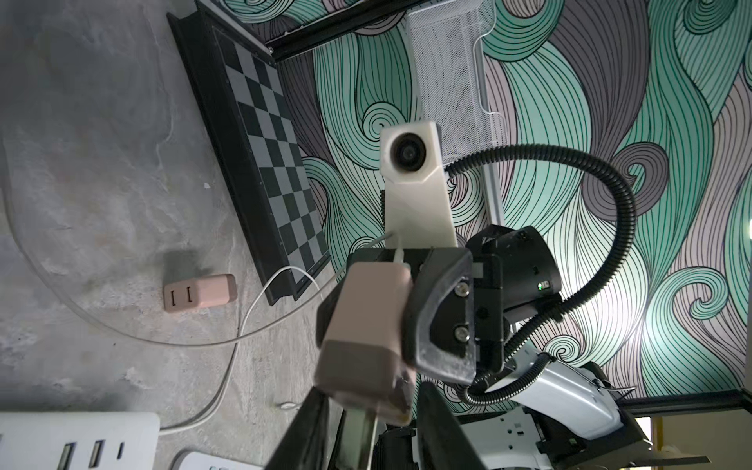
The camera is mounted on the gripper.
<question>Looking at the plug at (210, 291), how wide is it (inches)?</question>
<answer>0.9 inches</answer>
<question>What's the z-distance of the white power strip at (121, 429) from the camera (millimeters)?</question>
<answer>163 millimeters</answer>
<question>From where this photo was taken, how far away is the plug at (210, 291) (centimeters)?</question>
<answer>23.5 centimeters</answer>
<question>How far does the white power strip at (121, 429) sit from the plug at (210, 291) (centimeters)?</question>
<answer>9.9 centimeters</answer>
